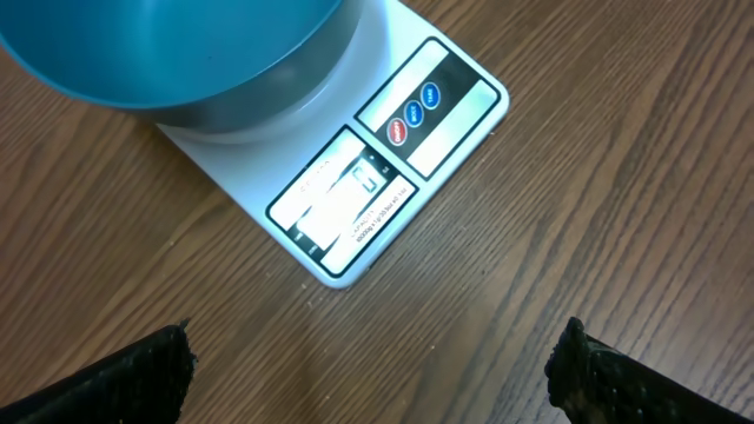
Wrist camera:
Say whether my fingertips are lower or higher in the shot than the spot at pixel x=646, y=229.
The fingertips are lower in the shot.
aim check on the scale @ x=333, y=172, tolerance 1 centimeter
No.
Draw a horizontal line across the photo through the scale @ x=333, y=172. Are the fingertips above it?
No.
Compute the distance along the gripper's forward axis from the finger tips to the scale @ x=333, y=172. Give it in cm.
It's 12.9 centimeters.
